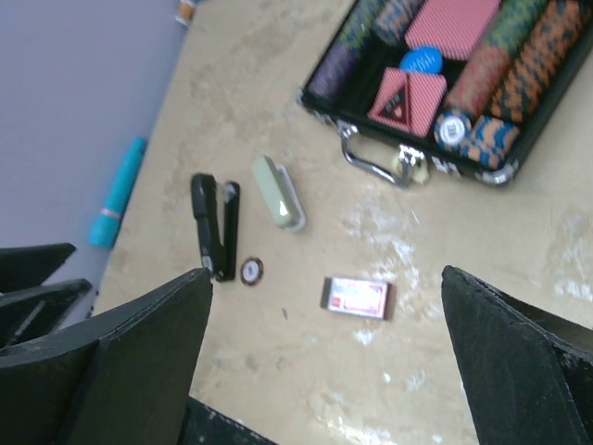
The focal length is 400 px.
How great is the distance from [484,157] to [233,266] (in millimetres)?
354

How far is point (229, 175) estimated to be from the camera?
2.086 ft

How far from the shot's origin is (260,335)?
1.665 feet

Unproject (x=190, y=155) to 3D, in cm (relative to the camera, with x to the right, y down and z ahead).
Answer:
(-18.3, -11.6, 71.6)

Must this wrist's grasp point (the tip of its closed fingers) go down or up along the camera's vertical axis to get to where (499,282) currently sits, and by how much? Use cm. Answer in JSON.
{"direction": "down", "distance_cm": 2.7}

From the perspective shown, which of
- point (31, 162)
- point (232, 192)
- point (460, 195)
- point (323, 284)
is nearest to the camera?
point (460, 195)

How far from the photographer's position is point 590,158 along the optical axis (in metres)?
0.340

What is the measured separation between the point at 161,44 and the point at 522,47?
0.747 metres

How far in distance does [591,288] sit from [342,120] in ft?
1.013

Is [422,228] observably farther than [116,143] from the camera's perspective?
No

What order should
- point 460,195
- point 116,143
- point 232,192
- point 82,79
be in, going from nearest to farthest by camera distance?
1. point 460,195
2. point 232,192
3. point 82,79
4. point 116,143

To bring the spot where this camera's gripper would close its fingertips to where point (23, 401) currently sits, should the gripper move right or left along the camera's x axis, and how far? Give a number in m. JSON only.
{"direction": "left", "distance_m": 0.049}

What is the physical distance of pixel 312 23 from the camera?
2.056 feet

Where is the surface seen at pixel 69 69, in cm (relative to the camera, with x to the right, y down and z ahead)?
(-40.6, -27.5, 75.2)

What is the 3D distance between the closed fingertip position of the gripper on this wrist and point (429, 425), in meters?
0.287

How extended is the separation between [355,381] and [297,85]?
0.419 meters

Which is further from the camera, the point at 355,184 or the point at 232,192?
the point at 232,192

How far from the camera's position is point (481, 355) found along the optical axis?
106 millimetres

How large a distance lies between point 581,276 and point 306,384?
296 millimetres

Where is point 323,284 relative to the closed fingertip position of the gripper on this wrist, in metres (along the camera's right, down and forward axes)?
(0.022, 0.042, 0.311)

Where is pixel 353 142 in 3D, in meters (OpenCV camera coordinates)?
(0.072, -0.101, 0.507)

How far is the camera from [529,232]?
35.4 centimetres

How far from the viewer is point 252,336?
0.514 meters

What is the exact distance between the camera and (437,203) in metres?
0.416

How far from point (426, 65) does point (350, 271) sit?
0.248 metres

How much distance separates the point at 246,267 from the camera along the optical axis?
1.814ft

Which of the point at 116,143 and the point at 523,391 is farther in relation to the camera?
the point at 116,143
